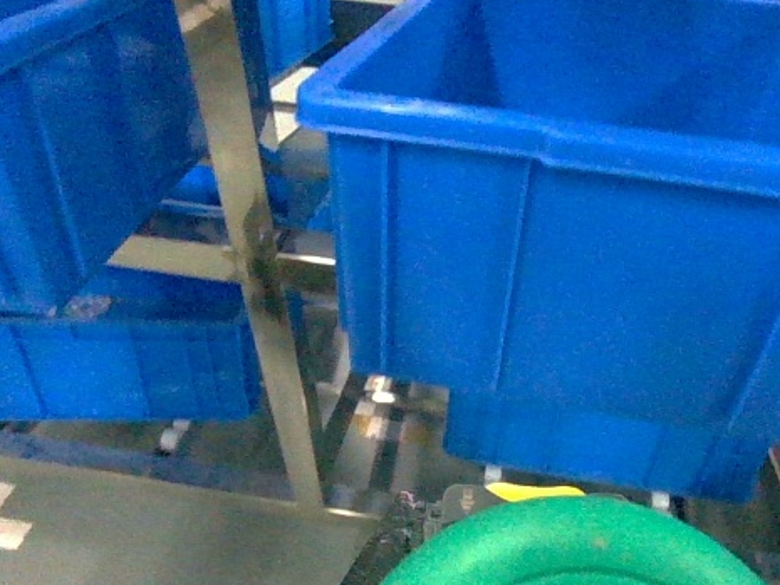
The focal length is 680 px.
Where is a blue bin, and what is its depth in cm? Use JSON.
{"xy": [707, 461], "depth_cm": 86.9}
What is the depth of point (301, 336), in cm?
63.8
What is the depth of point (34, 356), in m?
0.845
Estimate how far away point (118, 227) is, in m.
0.491
